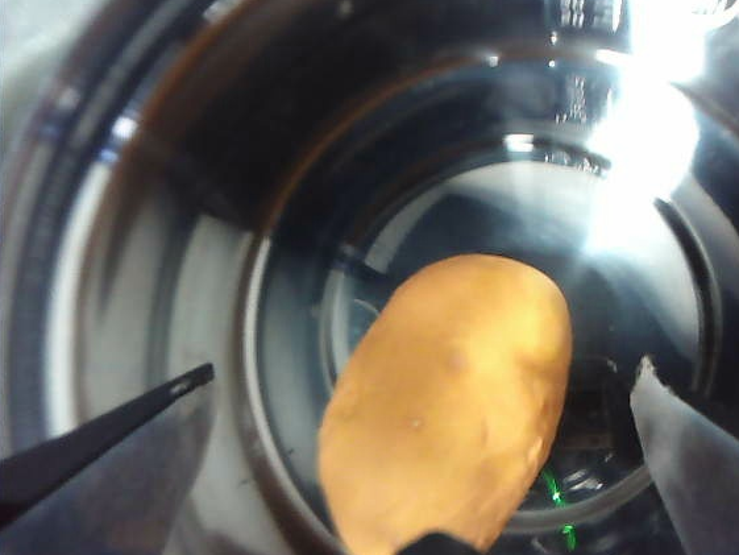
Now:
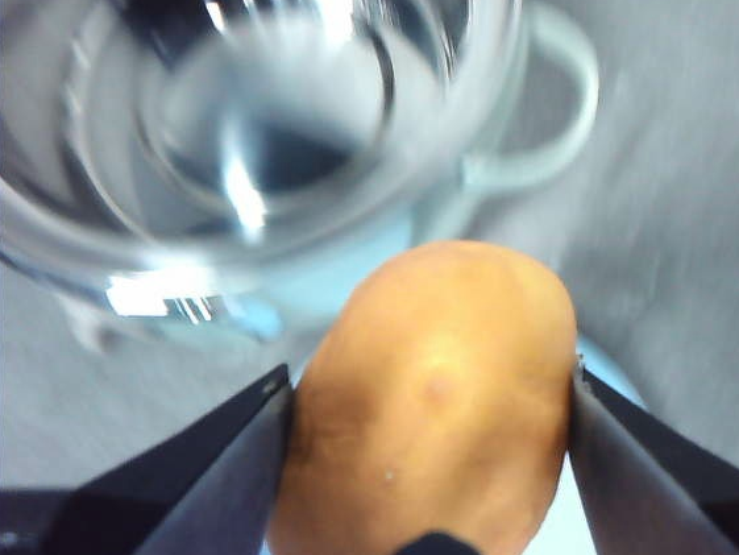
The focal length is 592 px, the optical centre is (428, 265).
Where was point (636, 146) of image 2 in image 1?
out of view
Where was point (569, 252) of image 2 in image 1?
out of view
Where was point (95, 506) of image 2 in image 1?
on the gripper
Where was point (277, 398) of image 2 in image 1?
on the gripper
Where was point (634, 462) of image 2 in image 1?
on the gripper
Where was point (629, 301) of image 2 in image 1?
out of view
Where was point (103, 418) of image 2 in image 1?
out of view
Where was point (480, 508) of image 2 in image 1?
moved
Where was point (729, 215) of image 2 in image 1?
out of view
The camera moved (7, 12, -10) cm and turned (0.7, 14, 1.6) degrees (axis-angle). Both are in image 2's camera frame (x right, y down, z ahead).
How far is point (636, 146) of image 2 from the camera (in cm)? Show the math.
Match in image 1: out of view, so can't triangulate
Depth ~ 33.4 cm
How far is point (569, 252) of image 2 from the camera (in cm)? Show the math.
Match in image 1: out of view, so can't triangulate
Depth ~ 32.4 cm
